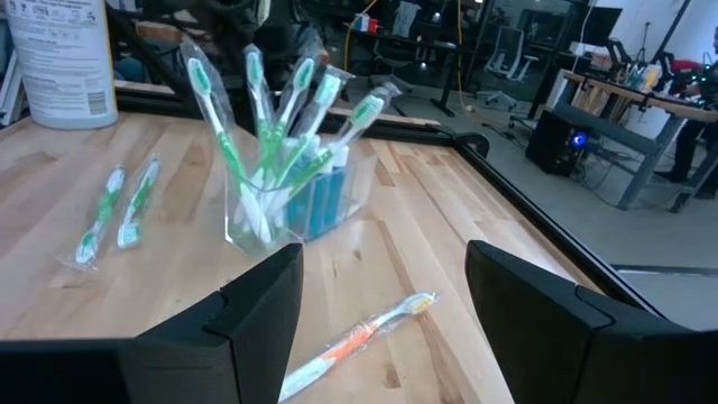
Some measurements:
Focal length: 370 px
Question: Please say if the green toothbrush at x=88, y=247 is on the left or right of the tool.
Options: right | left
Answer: left

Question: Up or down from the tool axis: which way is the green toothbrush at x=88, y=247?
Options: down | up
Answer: down

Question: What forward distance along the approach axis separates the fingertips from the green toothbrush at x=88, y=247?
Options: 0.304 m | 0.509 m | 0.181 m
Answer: 0.181 m

